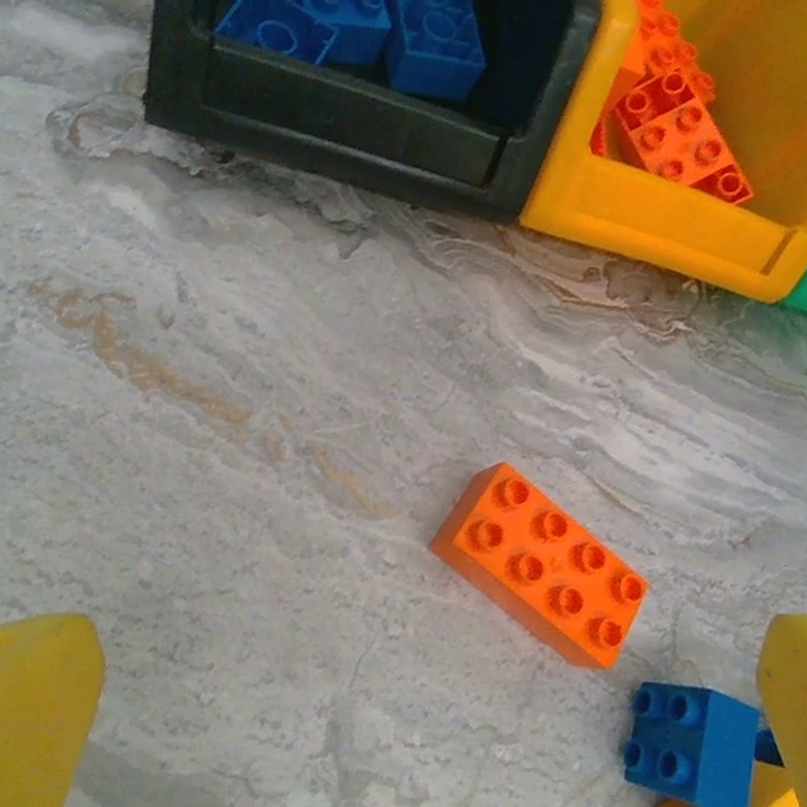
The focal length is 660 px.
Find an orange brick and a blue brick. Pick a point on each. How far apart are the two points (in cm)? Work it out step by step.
Orange brick: pixel (506, 537), depth ≈ 19.3 cm
Blue brick: pixel (690, 752), depth ≈ 19.0 cm
Offset in the image plane ≈ 8.2 cm
Depth offset = 19.3 − 19.0 = 0.3 cm
Straight-line distance = √(offset in the image plane² + depth offset²) = √(8.2² + 0.3²) = 8.2 cm
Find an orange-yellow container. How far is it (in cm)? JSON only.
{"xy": [799, 108], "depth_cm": 25.9}
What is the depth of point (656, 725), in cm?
20.7
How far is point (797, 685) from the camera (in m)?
0.084
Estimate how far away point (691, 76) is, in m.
0.295
